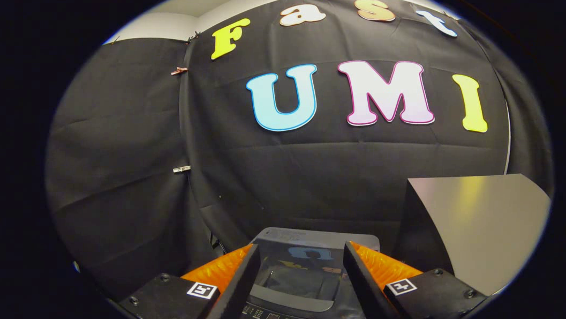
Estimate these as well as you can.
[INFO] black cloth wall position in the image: (329, 176)
